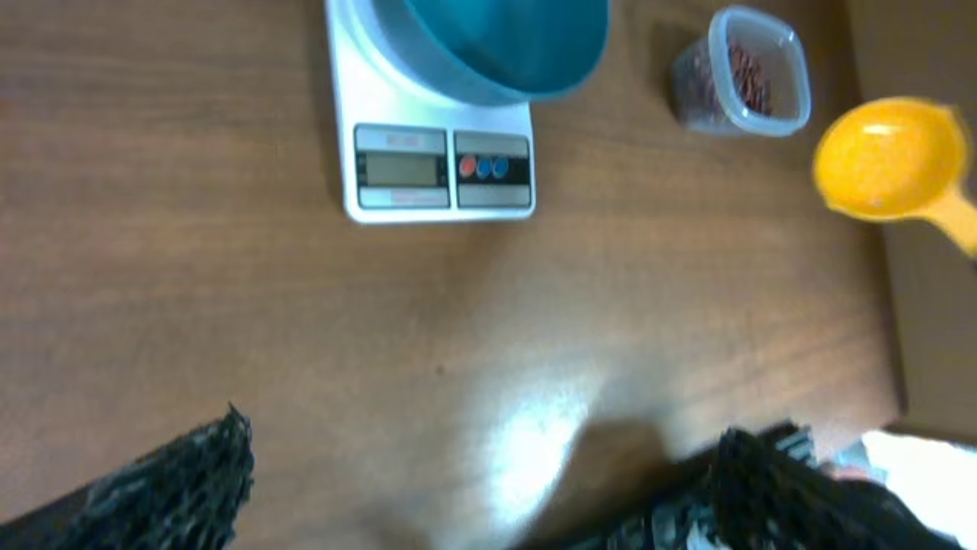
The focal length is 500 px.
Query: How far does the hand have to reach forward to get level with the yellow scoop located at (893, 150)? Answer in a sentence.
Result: For the fingertips to be even with the yellow scoop located at (893, 150), the arm must advance 208 millimetres.
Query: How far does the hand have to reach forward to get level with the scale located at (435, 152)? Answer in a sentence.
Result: For the fingertips to be even with the scale located at (435, 152), the arm must advance 283 millimetres.
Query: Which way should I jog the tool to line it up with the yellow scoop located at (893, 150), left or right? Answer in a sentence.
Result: For alignment with the yellow scoop located at (893, 150), the direction of travel is right.
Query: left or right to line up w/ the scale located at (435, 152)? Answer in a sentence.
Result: The side of the gripper that the scale located at (435, 152) is on is the left.
